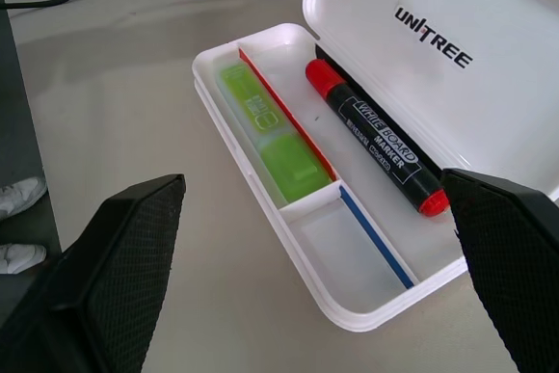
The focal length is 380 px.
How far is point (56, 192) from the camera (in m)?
0.221
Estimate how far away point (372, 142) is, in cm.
21.4
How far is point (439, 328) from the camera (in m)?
0.166
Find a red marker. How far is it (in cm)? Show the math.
Position in the image: (378, 134)
Edges: (364, 147), (388, 127)
Apparent span = sqrt((388 - 364)^2 + (147 - 127)^2) = 31 px
Physical span: about 1.8 cm
Distance = focal length * physical span / apparent span = 380 * 1.8 / 31 = 22.1 cm
